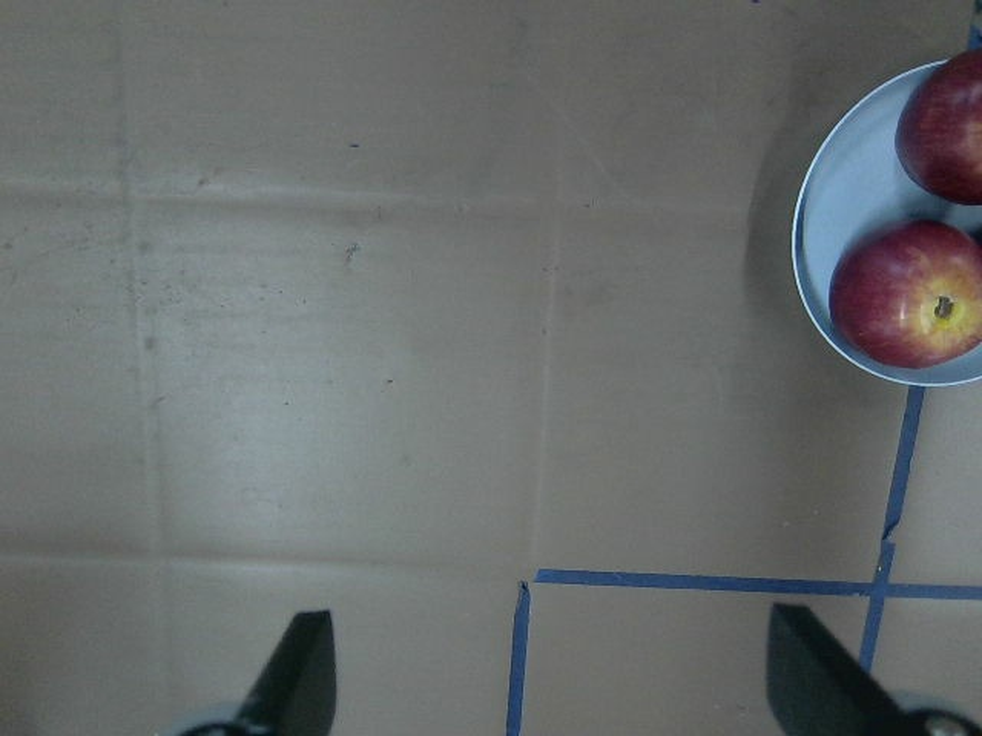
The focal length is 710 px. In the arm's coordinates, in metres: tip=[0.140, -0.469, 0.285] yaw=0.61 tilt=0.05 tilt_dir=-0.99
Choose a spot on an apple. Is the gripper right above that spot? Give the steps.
Apple: at (906, 292)
Where the gripper would land: (517, 391)
Offset right in the image: about 0.196 m
Offset up in the image: about 0.060 m
Image right, in the arm's axes = (cos(yaw), sin(yaw)) = (cos(0.61), sin(0.61)) = (0.820, 0.573)
Image up, in the arm's axes = (-sin(yaw), cos(yaw)) = (-0.573, 0.820)
Move = offset right * image right + offset up * image up = 0.196 * (0.820, 0.573) + 0.060 * (-0.573, 0.820) = (0.126, 0.162) m
Goal = tip + move = (0.140, -0.469) + (0.126, 0.162) = (0.266, -0.307) m
Distance to move = sqrt(0.126^2 + 0.162^2) = 0.205 m
Lined up (within 0.02 m)? 0.205 >= 0.02, so no
